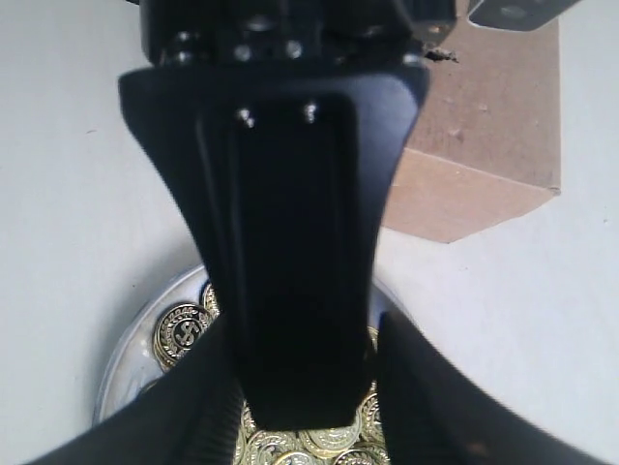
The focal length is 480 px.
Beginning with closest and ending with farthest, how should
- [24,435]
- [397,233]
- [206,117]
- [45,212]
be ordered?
[206,117] → [24,435] → [45,212] → [397,233]

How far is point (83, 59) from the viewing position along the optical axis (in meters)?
0.323

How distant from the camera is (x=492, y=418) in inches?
2.89

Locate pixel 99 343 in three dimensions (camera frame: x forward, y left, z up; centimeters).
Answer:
(27.1, 11.8, -7.3)

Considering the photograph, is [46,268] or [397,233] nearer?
[46,268]

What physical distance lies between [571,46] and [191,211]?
50.7cm

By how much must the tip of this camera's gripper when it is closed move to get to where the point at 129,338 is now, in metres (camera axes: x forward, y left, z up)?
(0.147, 0.101, -0.036)

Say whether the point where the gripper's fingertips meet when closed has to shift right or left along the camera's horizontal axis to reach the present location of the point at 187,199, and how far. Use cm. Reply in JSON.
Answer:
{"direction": "left", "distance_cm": 2.2}

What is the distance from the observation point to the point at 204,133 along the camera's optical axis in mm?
73

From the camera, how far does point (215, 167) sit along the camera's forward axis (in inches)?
2.96

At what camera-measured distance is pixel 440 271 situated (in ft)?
1.142

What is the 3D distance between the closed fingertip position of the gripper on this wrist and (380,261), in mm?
223

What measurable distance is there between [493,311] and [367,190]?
0.309m

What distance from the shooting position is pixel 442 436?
0.069 m

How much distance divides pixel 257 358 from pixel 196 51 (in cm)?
5.9

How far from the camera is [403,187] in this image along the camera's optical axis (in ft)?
0.909

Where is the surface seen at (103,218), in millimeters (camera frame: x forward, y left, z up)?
(294, 125, -3)

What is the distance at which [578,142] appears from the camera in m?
0.432

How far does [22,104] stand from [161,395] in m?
0.288

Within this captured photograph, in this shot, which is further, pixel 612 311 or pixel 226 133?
pixel 612 311

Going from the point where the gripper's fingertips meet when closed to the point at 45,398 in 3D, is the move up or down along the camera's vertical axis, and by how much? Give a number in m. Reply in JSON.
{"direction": "down", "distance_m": 0.065}

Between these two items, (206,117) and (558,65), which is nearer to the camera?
(206,117)

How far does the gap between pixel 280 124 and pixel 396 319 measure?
6.0 centimetres

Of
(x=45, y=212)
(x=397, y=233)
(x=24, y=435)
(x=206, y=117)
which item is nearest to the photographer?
(x=206, y=117)

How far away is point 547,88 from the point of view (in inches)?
11.00

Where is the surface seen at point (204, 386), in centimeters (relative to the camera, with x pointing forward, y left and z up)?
(8.2, 1.8, -3.0)

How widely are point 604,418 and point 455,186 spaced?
0.738 feet
